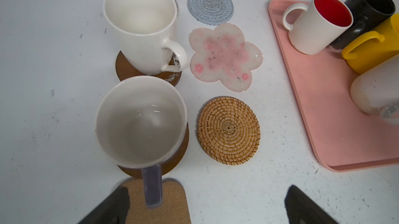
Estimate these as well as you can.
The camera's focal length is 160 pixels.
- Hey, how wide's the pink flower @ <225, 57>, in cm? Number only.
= 14.4
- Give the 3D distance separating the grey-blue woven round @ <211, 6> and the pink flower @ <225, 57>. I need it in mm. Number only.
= 127
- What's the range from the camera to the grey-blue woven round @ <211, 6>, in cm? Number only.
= 36.7
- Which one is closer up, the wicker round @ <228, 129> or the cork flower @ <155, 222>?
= cork flower
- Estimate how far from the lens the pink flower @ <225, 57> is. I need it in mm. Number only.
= 324
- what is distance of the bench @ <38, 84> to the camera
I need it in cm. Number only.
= 24.6
